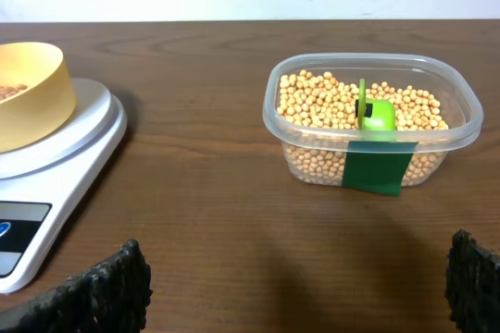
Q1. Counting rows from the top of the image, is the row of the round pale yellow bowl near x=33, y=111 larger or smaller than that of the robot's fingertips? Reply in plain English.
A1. The row number is smaller for the round pale yellow bowl near x=33, y=111.

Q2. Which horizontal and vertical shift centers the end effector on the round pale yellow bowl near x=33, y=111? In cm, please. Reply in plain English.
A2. Just 20.1cm to the left and 1.3cm up.

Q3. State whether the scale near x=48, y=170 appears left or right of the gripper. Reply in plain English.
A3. Left, no doubt.

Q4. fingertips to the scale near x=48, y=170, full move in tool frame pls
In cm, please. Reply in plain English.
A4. You'd move 20.5cm to the left, 3.7cm down and 15.1cm forward.

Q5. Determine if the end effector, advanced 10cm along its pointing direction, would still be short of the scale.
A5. yes

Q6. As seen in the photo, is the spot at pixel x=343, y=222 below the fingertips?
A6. No.

